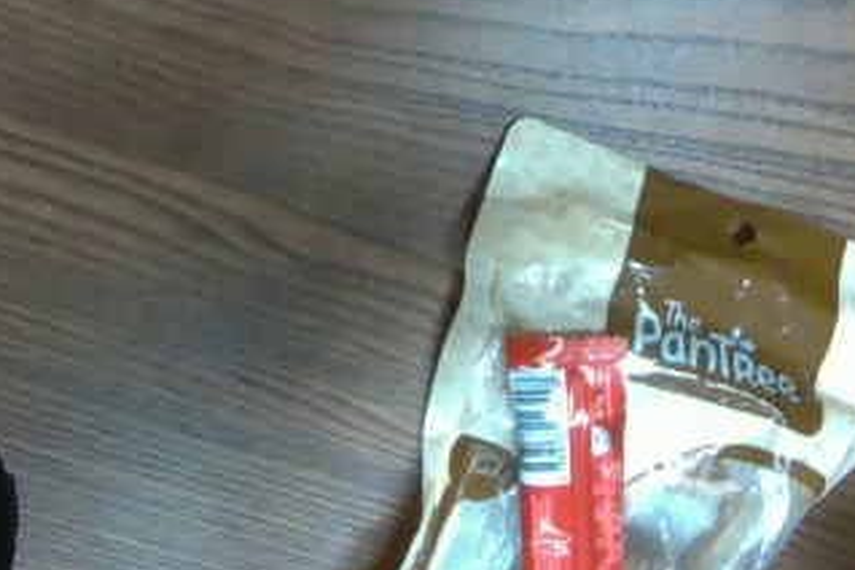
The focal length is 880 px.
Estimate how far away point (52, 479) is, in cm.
27.4
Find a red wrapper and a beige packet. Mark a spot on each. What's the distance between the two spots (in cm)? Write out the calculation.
Red wrapper: pixel (563, 367), depth ≈ 24.4 cm
Beige packet: pixel (778, 321), depth ≈ 25.8 cm
Offset across the image ≈ 6.6 cm
Depth offset = 25.8 − 24.4 = 1.4 cm
Straight-line distance = √(offset across the image² + depth offset²) = √(6.6² + 1.4²) = 6.7 cm
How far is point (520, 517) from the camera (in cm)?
25.0
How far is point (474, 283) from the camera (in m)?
0.264
